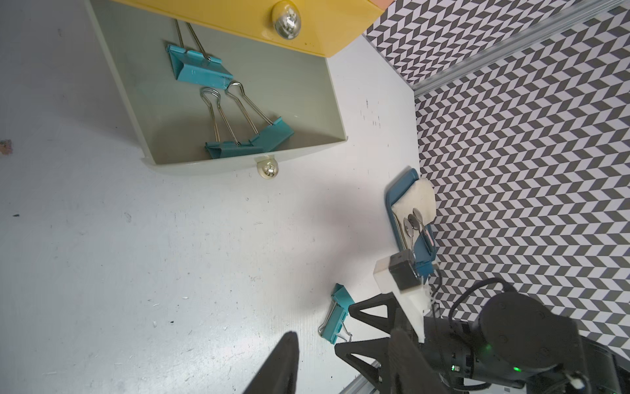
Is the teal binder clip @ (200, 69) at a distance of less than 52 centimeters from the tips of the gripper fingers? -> yes
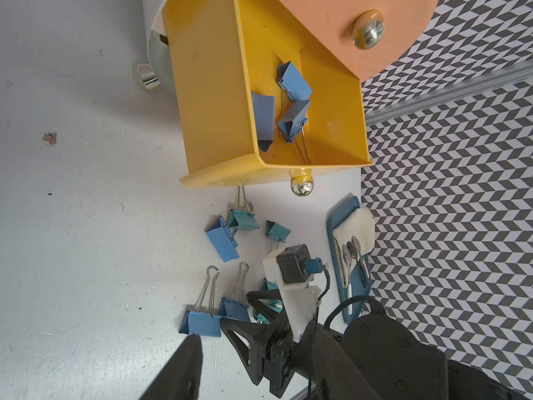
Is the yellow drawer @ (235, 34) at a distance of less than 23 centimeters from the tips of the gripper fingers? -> yes
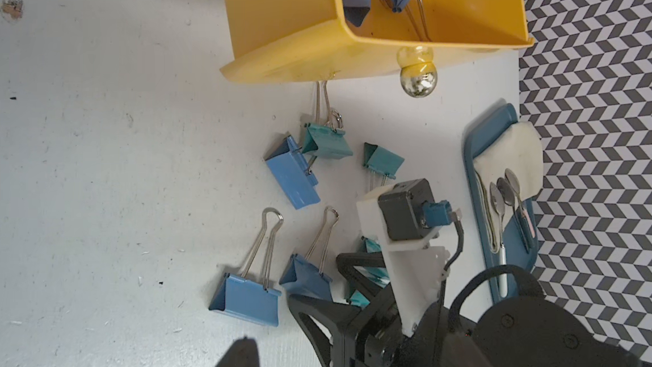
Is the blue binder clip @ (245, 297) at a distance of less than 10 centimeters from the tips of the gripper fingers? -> no
